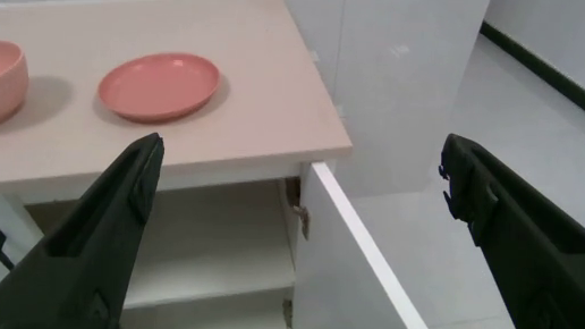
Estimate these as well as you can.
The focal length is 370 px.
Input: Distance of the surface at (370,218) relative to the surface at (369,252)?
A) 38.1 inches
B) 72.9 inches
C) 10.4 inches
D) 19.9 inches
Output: A)
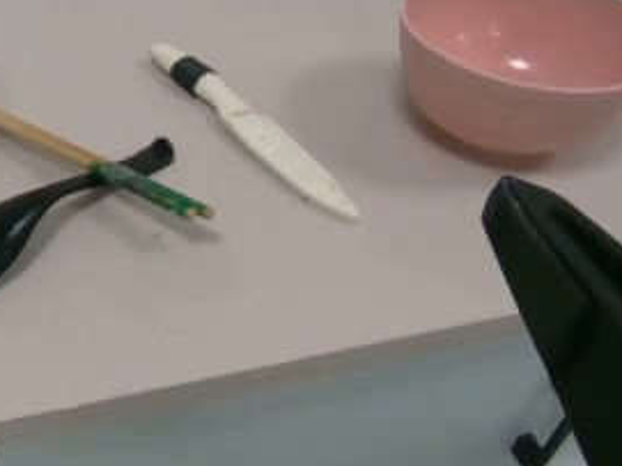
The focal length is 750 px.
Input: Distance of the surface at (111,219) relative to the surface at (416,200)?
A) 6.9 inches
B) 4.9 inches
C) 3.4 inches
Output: A)
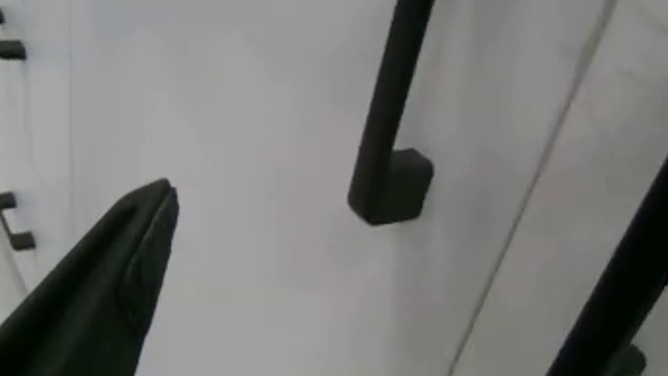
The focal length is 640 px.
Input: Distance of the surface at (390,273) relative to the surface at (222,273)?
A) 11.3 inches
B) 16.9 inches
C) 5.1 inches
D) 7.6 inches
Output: C)
